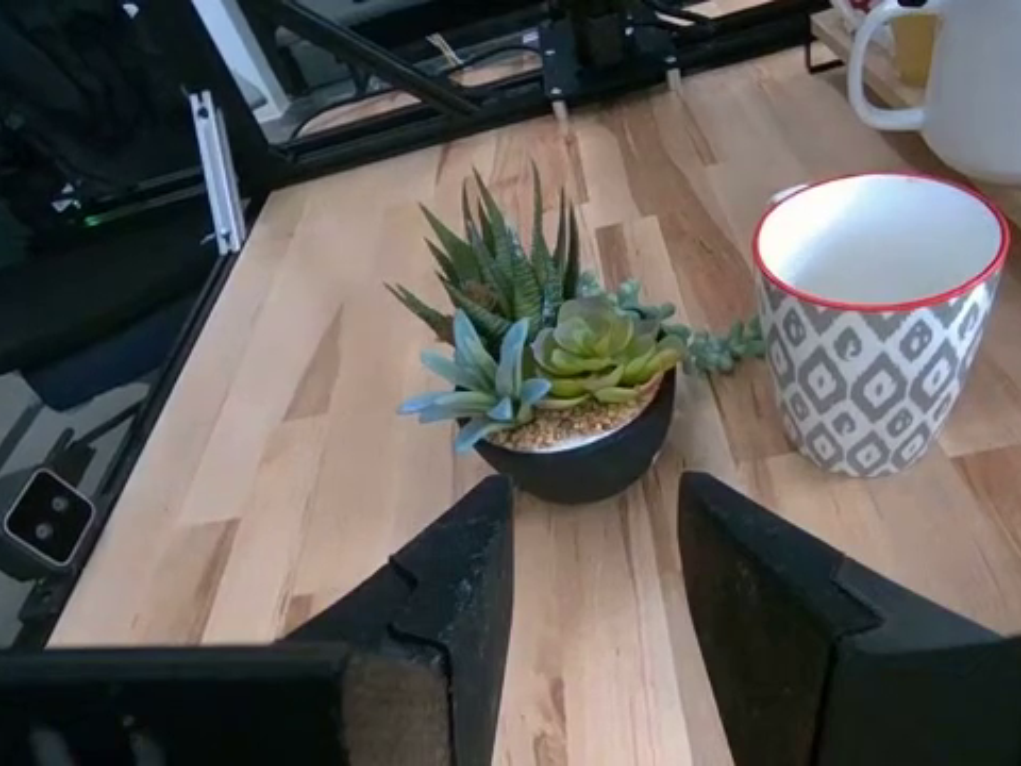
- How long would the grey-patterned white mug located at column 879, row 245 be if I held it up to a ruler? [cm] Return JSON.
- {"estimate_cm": 12.2}
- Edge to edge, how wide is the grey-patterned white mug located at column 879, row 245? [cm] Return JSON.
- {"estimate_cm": 7.7}
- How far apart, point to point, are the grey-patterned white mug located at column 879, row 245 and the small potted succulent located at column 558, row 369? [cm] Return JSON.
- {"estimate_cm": 14.1}
